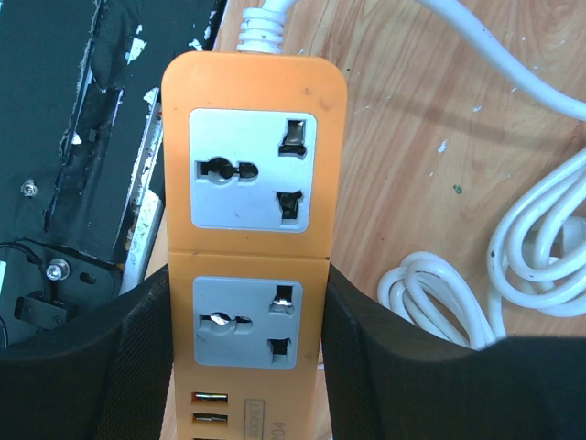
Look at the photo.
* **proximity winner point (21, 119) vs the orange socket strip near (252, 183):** The orange socket strip near (252, 183).
